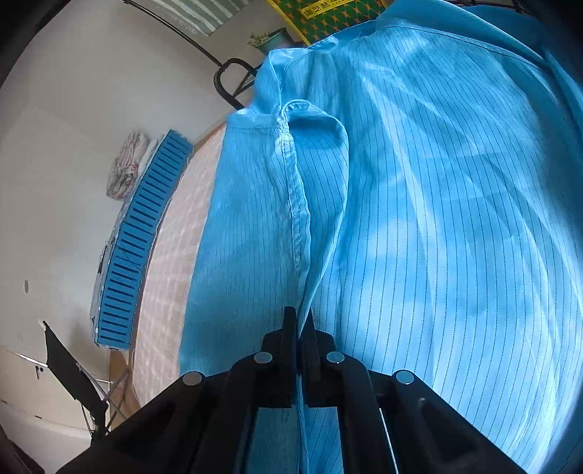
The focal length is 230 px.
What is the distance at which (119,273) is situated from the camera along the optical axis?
1.233 metres

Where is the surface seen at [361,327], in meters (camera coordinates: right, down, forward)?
(0.039, 0.050, 0.114)

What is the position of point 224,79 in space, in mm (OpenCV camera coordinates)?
(-447, -1069, 1209)

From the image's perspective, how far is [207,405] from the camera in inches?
2.24

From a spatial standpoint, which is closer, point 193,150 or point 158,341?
point 158,341

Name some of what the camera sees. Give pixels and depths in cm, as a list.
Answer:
- blue slatted crate (140, 248): 139.7 cm
- garment (298, 203): 15.8 cm

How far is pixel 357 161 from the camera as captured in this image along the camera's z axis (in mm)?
155

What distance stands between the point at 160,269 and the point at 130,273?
1304 millimetres

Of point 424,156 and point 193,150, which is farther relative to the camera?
point 193,150

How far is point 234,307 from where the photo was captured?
168 mm

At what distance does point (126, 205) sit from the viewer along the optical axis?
1534mm

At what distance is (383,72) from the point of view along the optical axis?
16.4cm

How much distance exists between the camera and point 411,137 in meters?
0.135

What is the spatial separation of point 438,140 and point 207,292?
0.746 ft

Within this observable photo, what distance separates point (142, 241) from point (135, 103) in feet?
3.898

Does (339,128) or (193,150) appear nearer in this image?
(339,128)

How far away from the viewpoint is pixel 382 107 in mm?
152

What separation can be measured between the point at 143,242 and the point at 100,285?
1.607ft
